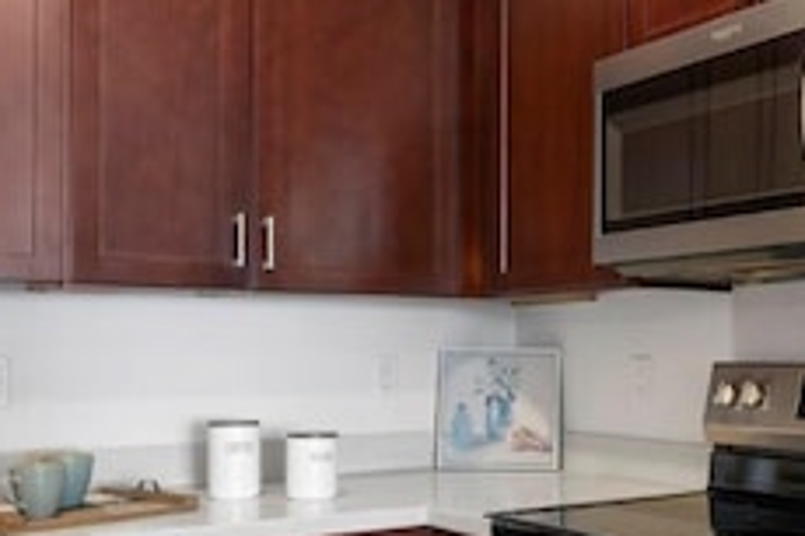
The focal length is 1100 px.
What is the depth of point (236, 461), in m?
2.416
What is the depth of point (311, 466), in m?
2.426
